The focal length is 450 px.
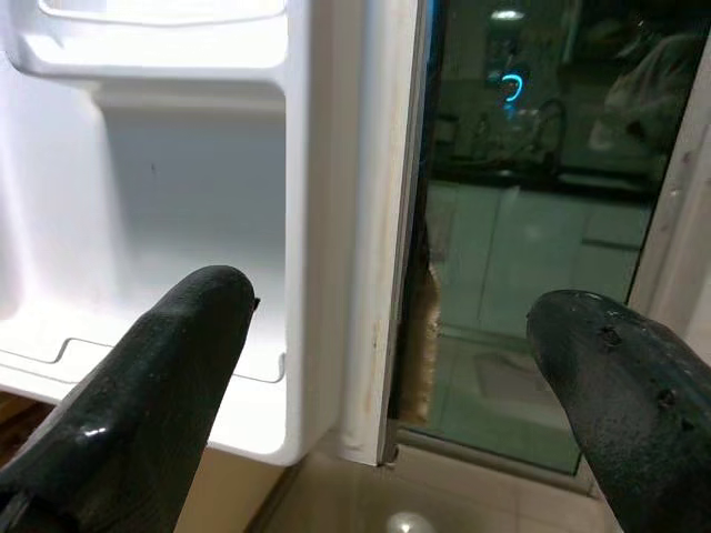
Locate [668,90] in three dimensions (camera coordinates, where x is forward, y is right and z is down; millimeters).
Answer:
(907, 632, -345)

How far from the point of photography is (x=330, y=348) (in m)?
0.29

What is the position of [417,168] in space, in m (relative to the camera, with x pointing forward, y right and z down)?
(0.289, 0.039, -0.060)

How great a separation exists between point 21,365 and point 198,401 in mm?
346

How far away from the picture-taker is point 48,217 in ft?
1.12

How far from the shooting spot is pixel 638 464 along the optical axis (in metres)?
0.07

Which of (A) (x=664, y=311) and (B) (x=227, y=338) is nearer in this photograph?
(B) (x=227, y=338)

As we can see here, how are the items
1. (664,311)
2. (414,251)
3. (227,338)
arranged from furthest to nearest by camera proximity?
(664,311) → (414,251) → (227,338)

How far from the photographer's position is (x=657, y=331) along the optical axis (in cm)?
7.4

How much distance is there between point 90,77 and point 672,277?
35.87 inches

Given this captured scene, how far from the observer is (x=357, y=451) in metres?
0.33

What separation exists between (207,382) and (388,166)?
211 mm

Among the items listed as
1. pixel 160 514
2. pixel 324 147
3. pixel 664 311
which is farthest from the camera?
pixel 664 311

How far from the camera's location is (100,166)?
1.042ft

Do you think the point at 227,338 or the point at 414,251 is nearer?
the point at 227,338

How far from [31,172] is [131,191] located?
0.09 meters

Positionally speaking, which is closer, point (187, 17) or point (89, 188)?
point (187, 17)

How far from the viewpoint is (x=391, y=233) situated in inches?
11.10

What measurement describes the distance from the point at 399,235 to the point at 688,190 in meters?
0.75

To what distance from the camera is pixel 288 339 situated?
0.850 ft

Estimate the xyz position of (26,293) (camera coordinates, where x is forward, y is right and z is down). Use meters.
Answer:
(0.366, -0.270, 0.027)

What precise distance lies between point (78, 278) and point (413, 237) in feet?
0.85

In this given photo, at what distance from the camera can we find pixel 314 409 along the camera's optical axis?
0.944ft
